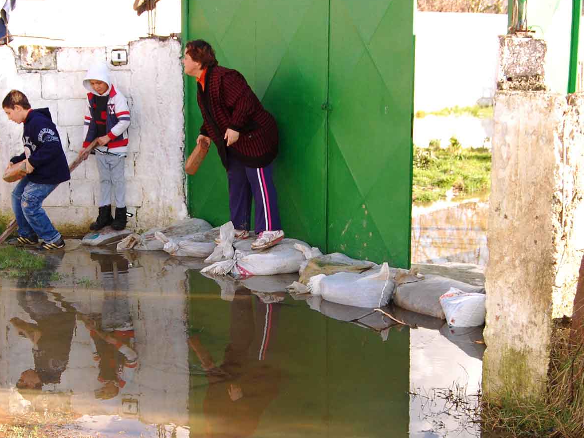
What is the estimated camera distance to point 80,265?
8.17m

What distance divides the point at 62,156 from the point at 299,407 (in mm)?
4374

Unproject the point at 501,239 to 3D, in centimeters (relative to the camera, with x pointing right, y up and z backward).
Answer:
(109, -11, -483)

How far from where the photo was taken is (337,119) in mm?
7739

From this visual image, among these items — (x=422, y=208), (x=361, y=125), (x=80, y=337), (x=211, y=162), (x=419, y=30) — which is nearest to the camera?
(x=80, y=337)

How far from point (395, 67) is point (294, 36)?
1255 mm

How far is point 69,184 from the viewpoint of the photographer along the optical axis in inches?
362

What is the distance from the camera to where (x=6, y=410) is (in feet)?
16.1

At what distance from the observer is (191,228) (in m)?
9.05

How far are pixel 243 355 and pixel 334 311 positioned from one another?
1.19 meters

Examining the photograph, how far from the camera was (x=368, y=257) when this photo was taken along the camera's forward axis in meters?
7.63

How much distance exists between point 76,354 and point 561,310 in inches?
120

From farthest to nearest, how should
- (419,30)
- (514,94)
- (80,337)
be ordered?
1. (419,30)
2. (80,337)
3. (514,94)

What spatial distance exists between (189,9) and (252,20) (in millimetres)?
975

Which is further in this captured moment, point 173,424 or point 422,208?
point 422,208

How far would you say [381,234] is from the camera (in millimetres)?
7504

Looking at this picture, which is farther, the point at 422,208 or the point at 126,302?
the point at 422,208

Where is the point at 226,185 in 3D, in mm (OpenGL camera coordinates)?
(-645, 333, -8911)

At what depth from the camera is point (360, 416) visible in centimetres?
496

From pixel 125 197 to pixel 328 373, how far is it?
14.1 feet

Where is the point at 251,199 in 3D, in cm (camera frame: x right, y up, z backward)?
(-38, 18, -853)

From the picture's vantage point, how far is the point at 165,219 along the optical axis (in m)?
9.33

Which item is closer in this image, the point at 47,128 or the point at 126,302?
the point at 126,302
